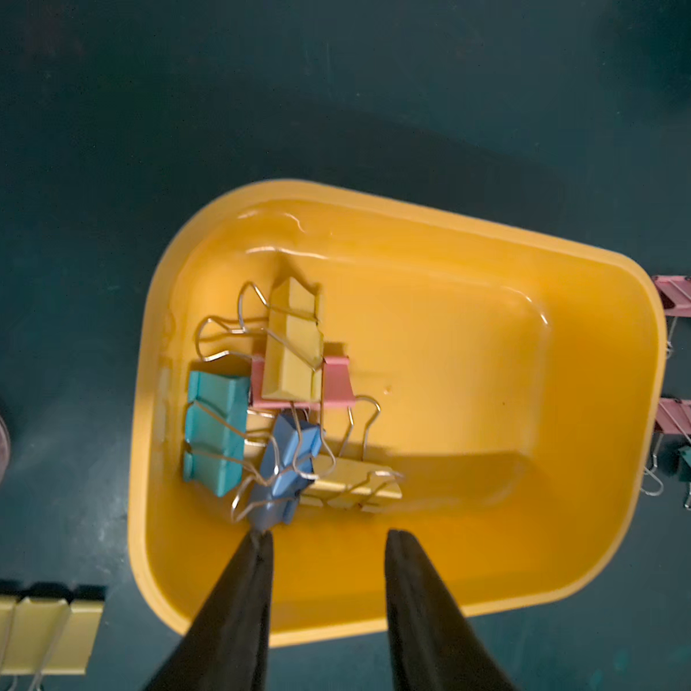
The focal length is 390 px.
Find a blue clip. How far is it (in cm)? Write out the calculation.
Location: (219, 392)
Opposite edges: (209, 488), (220, 376)
Size in pixels = sqrt((220 - 209)**2 + (488 - 376)**2) = 113 px
True size ~ 5.0 cm
Depth = focal length * true size / size in pixels = 390 * 5.0 / 113 = 17.3 cm
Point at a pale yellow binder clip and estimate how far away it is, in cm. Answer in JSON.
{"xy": [31, 634], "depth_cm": 17.4}
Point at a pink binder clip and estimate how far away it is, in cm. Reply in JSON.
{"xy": [688, 298], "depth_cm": 27.2}
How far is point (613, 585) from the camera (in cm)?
31.1
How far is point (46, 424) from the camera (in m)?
0.18
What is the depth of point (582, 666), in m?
0.31
